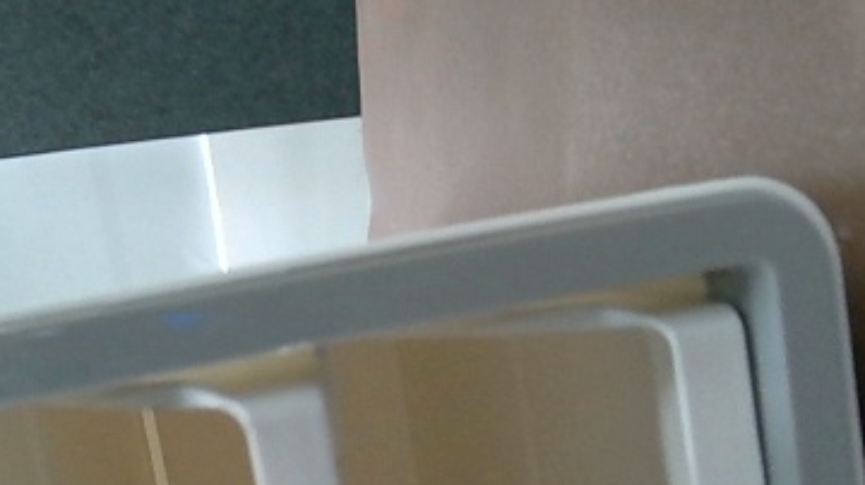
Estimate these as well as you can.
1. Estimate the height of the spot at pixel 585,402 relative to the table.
Its height is 35 mm.
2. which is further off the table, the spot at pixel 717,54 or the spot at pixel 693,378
It's the spot at pixel 693,378.
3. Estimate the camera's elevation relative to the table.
It's 101 mm up.
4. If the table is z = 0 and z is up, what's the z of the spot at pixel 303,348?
It's 91 mm up.
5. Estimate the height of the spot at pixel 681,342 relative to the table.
It's 32 mm up.
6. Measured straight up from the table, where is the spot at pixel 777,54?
It's 0 mm up.
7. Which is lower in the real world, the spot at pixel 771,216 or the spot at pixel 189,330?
The spot at pixel 771,216 is lower.
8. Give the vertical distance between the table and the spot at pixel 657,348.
It's 34 mm up.
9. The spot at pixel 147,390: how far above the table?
Its height is 113 mm.
